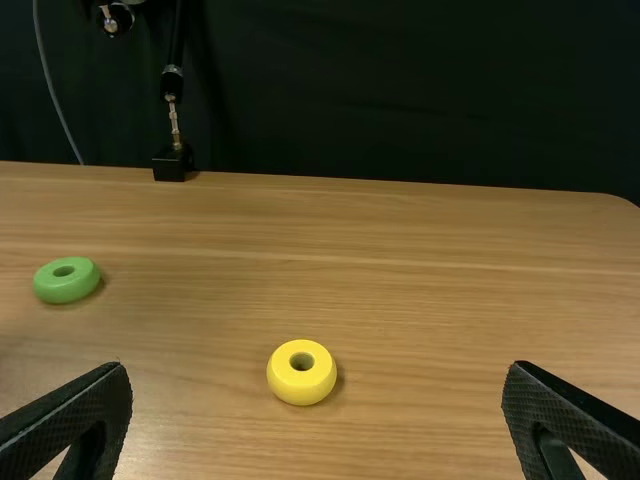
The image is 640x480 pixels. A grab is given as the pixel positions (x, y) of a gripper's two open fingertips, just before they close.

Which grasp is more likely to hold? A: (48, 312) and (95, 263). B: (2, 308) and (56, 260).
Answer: A

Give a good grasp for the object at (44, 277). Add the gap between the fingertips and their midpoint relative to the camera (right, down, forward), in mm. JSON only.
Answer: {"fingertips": [[23, 300], [112, 272]], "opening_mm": 74, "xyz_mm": [-225, 41, 356]}

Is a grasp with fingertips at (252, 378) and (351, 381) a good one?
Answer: Yes

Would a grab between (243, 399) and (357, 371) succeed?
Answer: Yes

